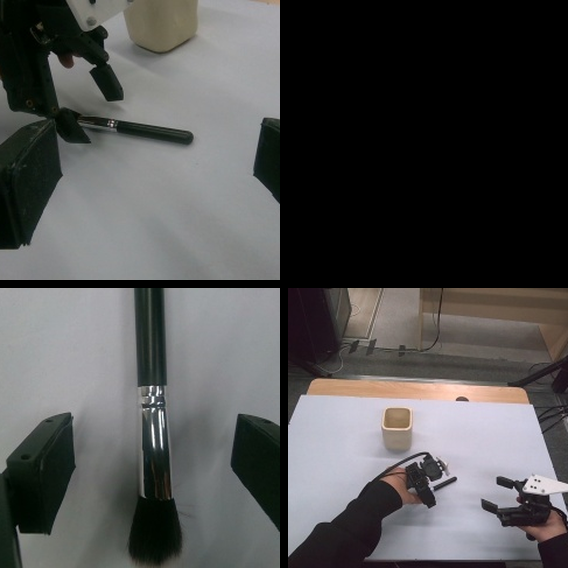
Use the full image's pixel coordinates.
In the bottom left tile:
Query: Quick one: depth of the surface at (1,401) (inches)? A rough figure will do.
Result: 4 in.
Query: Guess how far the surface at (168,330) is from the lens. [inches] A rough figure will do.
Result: 4 in.
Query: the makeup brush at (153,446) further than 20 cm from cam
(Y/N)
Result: N.
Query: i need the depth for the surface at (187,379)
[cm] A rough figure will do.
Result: 11 cm.
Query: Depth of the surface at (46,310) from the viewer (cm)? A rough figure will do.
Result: 11 cm.
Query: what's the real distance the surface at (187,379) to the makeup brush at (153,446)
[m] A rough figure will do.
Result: 0.03 m.
